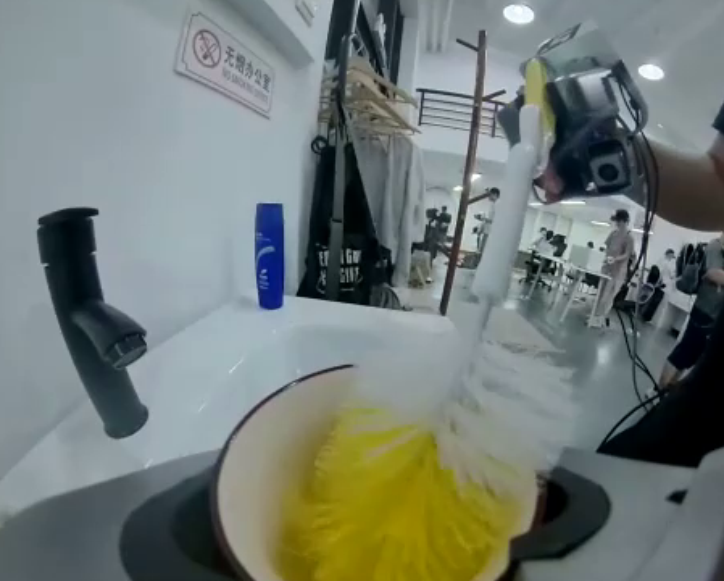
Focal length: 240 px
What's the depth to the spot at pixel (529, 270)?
Around 326.1 centimeters

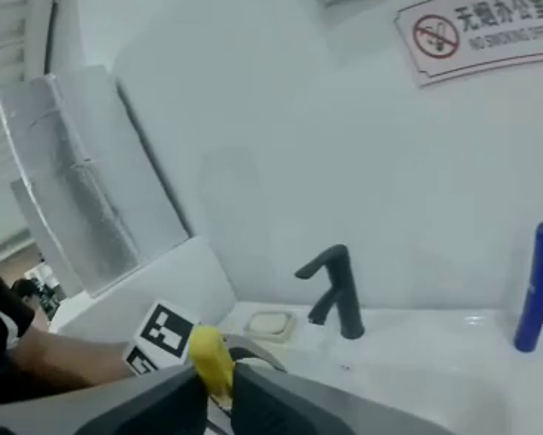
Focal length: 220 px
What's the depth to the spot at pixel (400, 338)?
Around 33.9 centimeters

